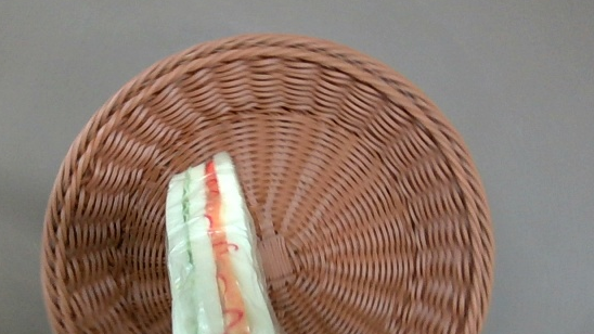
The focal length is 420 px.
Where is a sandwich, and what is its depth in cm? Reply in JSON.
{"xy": [219, 271], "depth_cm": 22.1}
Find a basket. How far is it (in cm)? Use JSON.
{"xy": [374, 166], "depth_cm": 30.7}
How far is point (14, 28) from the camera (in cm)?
30.4
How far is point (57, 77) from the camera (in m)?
0.308
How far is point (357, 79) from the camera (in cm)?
26.7
